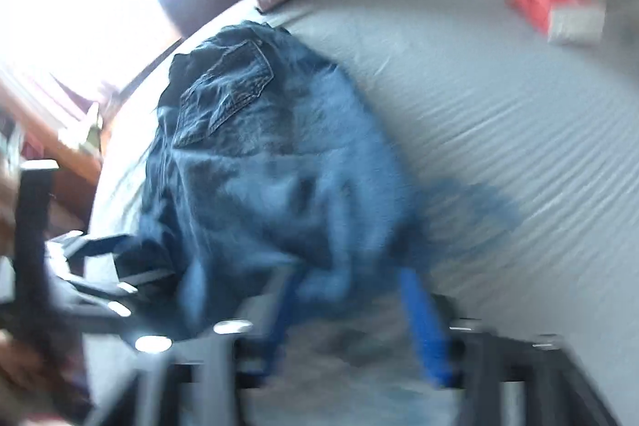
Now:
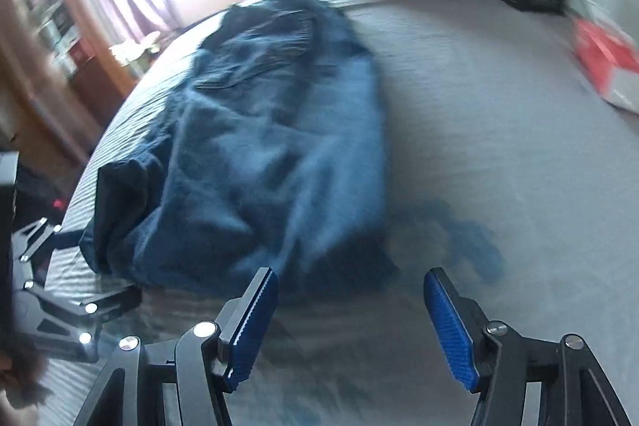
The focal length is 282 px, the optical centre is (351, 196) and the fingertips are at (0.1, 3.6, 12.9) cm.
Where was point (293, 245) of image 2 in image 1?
[347, 256]
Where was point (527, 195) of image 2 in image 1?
[516, 145]
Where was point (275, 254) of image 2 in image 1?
[329, 271]
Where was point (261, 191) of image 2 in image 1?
[293, 221]
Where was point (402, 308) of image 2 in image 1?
[454, 273]
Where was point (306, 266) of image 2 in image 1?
[369, 270]
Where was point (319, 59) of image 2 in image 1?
[287, 83]
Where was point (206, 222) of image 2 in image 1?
[253, 266]
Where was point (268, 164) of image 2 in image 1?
[288, 195]
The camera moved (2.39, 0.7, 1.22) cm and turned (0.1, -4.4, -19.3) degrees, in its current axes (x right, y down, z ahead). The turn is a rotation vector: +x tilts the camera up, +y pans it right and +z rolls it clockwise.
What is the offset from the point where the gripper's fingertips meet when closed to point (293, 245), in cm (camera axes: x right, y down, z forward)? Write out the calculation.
Same point in image 1: (347, 256)
Lens distortion: small
Corrected for the turn = (347, 256) rotated by (-0.1, 4.4, 19.3) degrees = (349, 255)
Shift in x = 349 - 293 = 56 px
Pixels from centre = 349 - 351 = -2 px
Depth = (focal length · move right - pixels from centre · move ahead) / shift = (282 · 2.39 - (-2) · 1.22) / 56 = (673.98 - (-2.44)) / 56 = 676.42 / 56 = 12.1 cm
Right of the camera = (x - centre x) · depth / focal length = (293 - 351) · 12.1 / 282 = -2.5 cm
Down from the camera = (y - centre y) · depth / focal length = (245 - 196) · 12.1 / 282 = 2.1 cm
From the fingertips = (right, down, depth) - fingertips = (-2.5, 2.1, 12.1) - (0.1, 3.6, 12.9) = (-2.6, -1.5, -0.8) cm
Between the fingers? maybe
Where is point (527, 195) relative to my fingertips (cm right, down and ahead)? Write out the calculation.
Same point in image 1: (516, 145)
Lens distortion: too large to triangulate
Estimated depth ≈ 14.0 cm
Right of the camera ≈ 10.1 cm
Down from the camera ≈ -0.1 cm
From the fingertips = (right, down, depth) - fingertips = (10.1, -0.1, 14.0) - (0.1, 3.6, 12.9) = (10.0, -3.7, 1.1) cm
Between the fingers? no
